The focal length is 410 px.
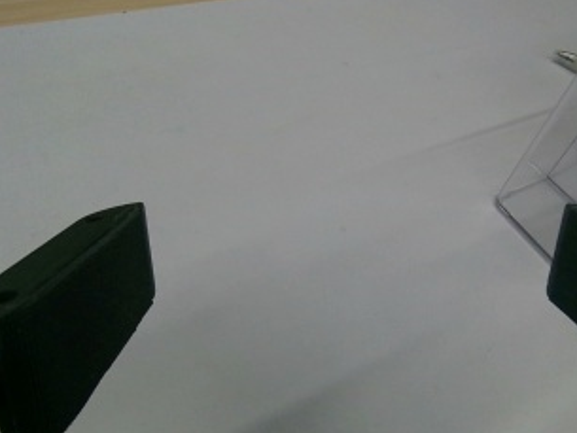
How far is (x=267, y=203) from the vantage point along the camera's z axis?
0.642 feet

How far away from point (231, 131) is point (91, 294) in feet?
0.539

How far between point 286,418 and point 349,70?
21.3 cm

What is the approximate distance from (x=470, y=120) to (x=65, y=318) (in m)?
0.242

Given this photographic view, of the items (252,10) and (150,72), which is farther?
(252,10)

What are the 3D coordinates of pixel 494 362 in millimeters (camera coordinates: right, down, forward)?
(80, 57, 153)

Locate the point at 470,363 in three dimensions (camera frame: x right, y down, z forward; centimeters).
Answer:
(7.0, 5.7, 15.2)

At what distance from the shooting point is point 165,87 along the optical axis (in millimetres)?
244

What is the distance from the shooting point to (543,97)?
0.266 meters

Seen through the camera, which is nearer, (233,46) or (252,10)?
(233,46)

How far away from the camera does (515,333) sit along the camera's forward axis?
16.0 cm

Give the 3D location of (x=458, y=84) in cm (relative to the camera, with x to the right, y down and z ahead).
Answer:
(11.5, -8.9, 26.6)

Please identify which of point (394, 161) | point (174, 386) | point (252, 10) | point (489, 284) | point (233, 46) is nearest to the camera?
point (174, 386)

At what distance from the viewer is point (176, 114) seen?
23.1cm

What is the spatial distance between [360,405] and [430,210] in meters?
0.100

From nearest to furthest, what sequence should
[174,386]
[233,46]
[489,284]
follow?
[174,386] → [489,284] → [233,46]

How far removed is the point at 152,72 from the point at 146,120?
1.73 inches

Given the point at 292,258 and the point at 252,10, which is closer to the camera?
the point at 292,258

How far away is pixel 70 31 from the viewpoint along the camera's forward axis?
275mm

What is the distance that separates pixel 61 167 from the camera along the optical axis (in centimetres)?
20.2

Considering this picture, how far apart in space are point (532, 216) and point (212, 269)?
6.17 inches

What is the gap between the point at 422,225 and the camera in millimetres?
192

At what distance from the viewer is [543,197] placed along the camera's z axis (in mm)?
191
